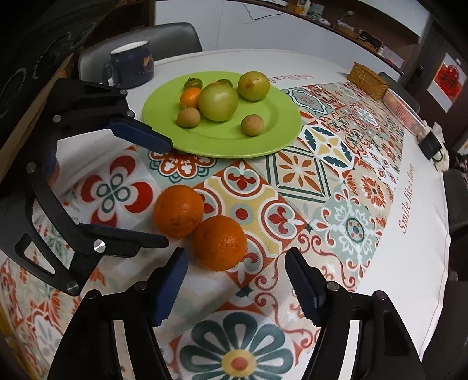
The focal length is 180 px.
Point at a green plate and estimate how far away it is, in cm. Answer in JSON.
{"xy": [221, 140], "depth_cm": 18.9}
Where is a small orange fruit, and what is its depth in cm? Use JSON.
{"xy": [220, 240], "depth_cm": 11.5}
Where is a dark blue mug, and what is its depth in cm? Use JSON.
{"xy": [130, 67], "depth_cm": 21.4}
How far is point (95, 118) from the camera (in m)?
0.09
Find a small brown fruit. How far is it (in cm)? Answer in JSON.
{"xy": [252, 124], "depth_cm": 19.5}
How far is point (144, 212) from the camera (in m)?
0.15
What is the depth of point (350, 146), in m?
0.25
